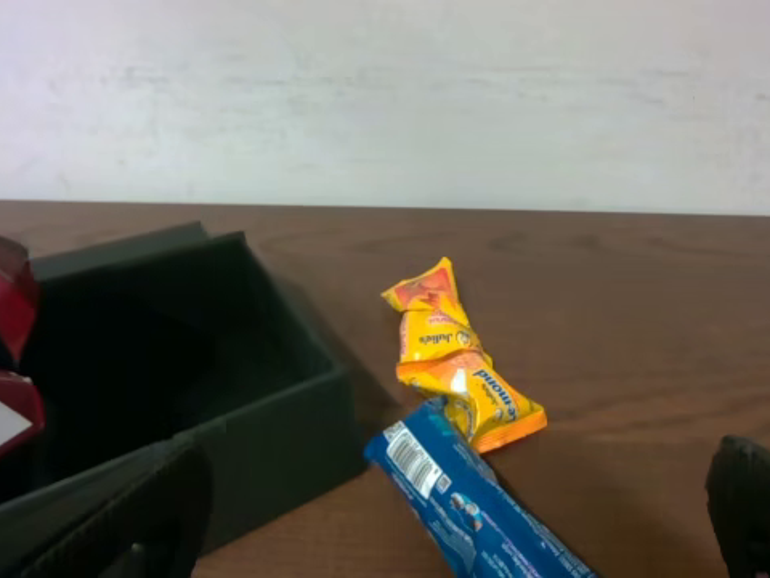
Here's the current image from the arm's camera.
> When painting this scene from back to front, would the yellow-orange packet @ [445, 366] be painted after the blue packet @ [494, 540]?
no
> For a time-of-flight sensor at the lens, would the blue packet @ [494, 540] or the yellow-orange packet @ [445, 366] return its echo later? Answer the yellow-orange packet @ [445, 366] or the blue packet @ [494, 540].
the yellow-orange packet
